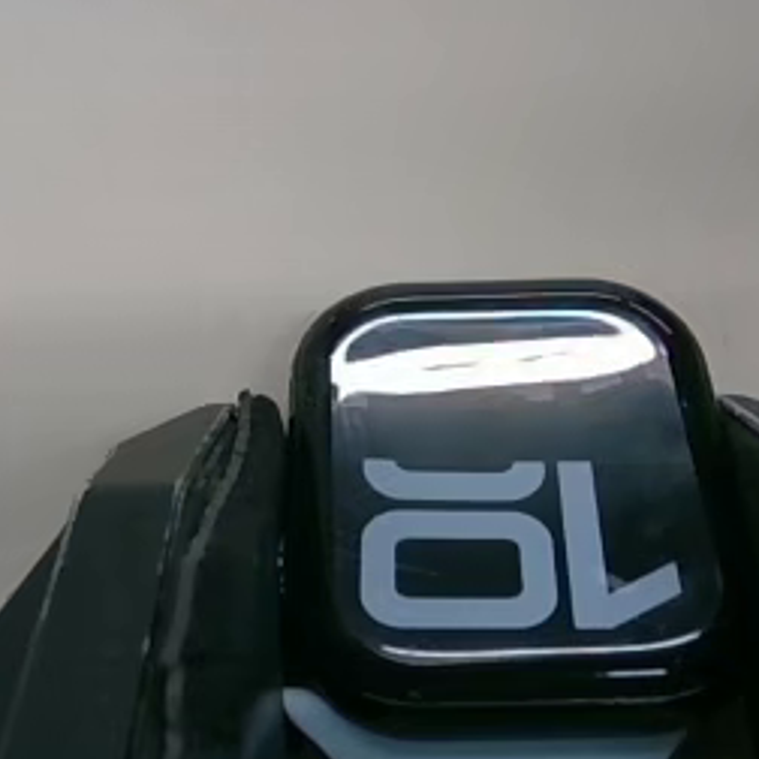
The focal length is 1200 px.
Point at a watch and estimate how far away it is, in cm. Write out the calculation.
Position in the image: (501, 555)
Endpoints: (293, 682), (718, 682)
Size in pixels = 718 − 293 = 425 px
True size ≈ 3.0 cm
Depth = focal length × true size / size in pixels = 1200 × 3.0 / 425 = 8.5 cm
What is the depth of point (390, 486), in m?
0.092
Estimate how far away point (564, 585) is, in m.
0.086
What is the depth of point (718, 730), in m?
0.099
